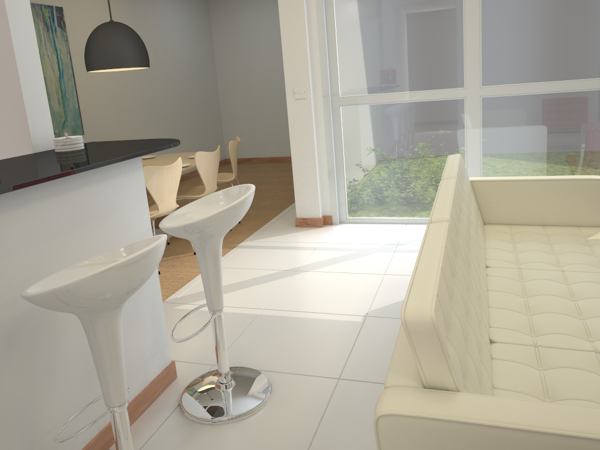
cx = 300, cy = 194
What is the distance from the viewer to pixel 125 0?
7231 millimetres

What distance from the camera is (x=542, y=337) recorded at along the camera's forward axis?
1.97 m

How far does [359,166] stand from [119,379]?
373 centimetres

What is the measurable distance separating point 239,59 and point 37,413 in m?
8.35

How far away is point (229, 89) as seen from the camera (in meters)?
9.75

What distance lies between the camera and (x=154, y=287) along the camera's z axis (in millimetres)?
2552

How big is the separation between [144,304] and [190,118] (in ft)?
22.1

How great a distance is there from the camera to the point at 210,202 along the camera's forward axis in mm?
2511

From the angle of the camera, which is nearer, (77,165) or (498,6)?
(77,165)

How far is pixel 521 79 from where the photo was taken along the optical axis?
4.50 metres

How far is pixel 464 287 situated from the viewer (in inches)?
67.4

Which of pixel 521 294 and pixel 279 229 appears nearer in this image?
pixel 521 294

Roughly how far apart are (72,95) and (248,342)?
453 cm

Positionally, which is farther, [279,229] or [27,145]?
[279,229]

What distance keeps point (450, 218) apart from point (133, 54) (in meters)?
3.85

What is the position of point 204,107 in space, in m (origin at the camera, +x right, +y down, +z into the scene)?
(-1.72, -1.56, 9.31)

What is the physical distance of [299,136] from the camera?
5.09 m

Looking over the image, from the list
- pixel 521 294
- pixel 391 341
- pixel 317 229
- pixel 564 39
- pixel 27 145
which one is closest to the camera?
pixel 521 294

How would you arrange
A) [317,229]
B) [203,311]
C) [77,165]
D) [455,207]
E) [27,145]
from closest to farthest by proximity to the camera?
[77,165] → [455,207] → [27,145] → [203,311] → [317,229]

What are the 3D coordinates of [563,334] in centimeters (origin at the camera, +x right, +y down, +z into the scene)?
(100, 53, 196)

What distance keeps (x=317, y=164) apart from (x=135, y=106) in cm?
355

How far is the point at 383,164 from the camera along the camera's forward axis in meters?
5.06

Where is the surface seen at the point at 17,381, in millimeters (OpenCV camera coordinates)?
(-973, 645, 1785)
